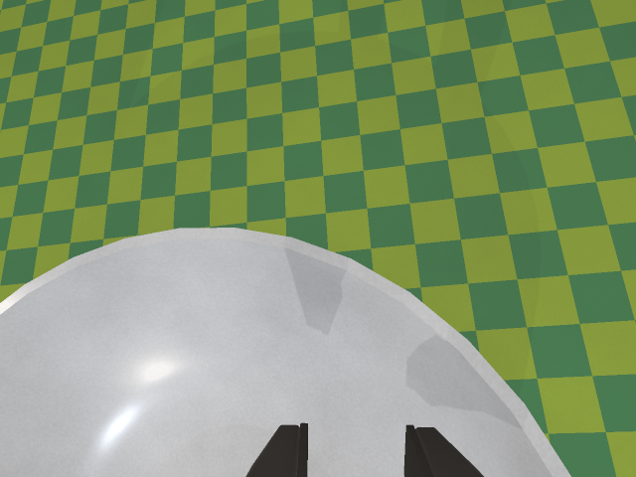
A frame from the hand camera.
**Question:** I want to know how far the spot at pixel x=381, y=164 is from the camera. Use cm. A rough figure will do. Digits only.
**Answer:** 16

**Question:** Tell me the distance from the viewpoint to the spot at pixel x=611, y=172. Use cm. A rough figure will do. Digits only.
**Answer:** 15

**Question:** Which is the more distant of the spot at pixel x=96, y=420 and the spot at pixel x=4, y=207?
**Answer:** spot at pixel x=4, y=207

